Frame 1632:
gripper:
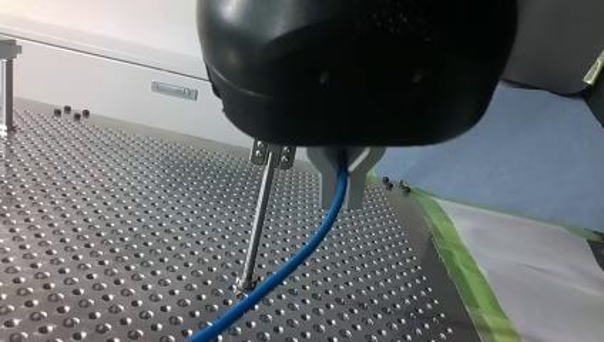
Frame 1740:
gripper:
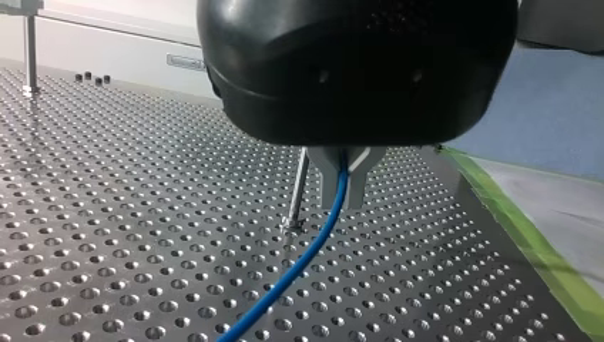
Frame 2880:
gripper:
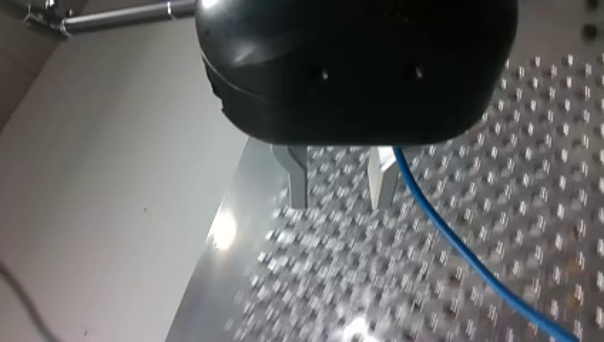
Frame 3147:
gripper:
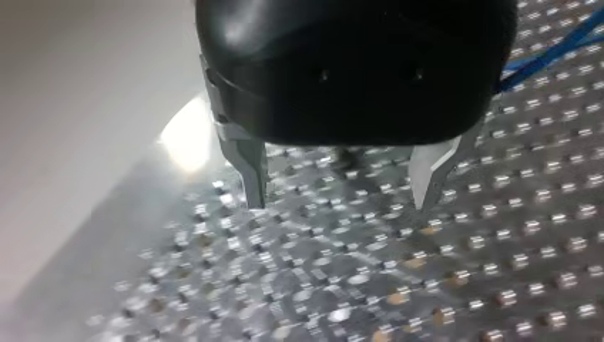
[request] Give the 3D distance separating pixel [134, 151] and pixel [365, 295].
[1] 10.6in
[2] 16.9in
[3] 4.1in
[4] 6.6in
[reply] [4]
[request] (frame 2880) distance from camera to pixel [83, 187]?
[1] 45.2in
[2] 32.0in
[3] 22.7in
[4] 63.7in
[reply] [4]
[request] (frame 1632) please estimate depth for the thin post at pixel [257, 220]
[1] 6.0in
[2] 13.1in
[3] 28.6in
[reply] [2]
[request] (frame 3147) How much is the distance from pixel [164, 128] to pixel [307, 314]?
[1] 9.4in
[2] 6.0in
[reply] [2]
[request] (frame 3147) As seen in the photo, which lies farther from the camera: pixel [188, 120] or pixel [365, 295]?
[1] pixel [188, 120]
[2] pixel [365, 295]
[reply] [1]
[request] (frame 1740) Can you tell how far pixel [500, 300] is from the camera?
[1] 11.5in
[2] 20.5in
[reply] [1]
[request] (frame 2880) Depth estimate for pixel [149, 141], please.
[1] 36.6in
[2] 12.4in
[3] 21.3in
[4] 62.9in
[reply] [4]
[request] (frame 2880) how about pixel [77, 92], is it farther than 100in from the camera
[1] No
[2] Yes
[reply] [1]
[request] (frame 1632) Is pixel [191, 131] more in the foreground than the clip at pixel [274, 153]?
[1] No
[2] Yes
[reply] [1]
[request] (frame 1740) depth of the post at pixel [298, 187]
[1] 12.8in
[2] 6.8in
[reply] [1]
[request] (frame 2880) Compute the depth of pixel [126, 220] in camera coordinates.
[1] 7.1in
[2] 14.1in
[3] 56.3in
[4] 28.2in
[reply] [3]
